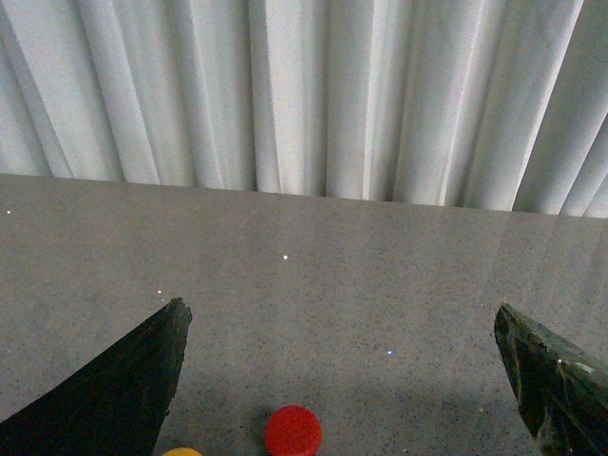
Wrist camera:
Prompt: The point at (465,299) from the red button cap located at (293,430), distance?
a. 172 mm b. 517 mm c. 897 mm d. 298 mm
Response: d

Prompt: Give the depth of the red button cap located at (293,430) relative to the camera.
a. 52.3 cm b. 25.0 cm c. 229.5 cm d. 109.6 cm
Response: b

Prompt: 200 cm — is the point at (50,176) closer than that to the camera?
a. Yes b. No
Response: a

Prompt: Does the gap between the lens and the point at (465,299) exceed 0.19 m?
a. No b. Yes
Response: b

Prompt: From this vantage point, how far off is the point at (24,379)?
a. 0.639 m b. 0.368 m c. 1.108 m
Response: b

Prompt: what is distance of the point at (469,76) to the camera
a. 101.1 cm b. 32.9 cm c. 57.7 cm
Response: c

